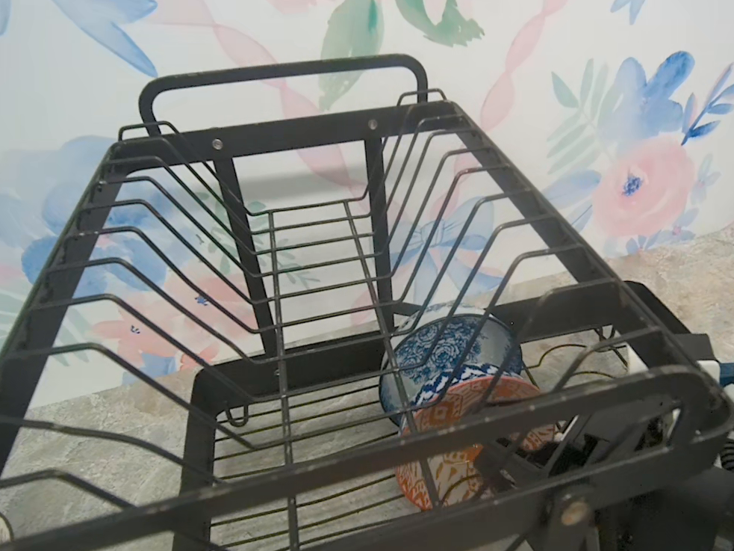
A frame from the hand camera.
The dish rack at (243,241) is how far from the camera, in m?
0.371 m
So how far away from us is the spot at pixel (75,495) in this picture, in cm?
42.9 cm
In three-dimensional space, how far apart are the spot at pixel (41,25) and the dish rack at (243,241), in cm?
19.1 cm
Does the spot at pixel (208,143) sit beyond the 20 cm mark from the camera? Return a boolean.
true
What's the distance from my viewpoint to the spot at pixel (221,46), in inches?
16.4 in
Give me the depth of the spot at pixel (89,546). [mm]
92 mm
